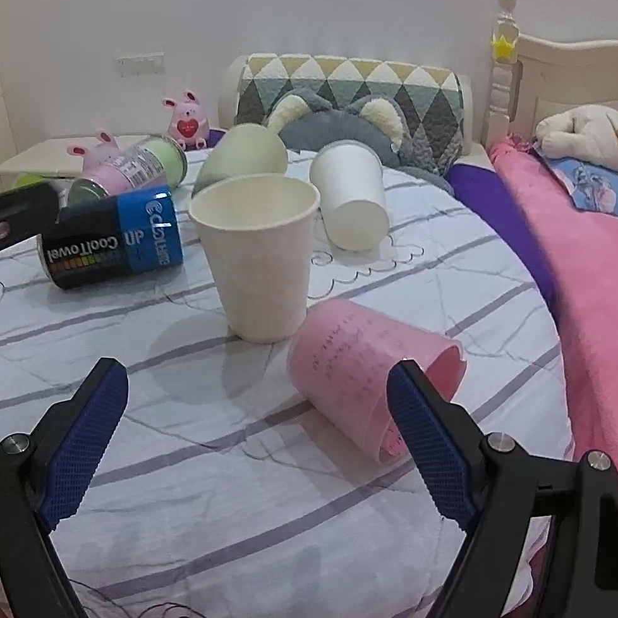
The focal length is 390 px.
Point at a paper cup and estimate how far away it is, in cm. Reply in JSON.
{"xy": [260, 260], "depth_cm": 19.8}
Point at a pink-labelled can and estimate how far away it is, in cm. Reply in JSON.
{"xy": [130, 174], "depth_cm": 34.7}
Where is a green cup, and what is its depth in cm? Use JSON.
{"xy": [247, 155], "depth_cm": 35.3}
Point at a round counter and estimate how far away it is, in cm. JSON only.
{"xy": [199, 462], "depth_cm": 17.1}
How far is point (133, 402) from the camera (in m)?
0.202
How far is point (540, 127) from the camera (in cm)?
86.6
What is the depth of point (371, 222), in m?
0.303
